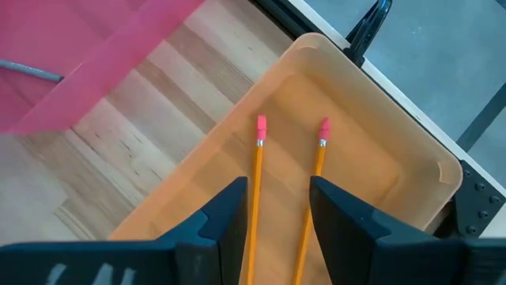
1. To sit in the horizontal centre of the image, should the slim grey stick seen at x=8, y=64 move right or left?
Right.
2. if the gripper stays where it is, does the pencil seen at x=324, y=134 have to go left to line up with it? Answer yes or no.
Yes.
3. Regarding the picture, is the slim grey stick seen at x=8, y=64 down or up from the pencil seen at x=324, y=134?
Up.
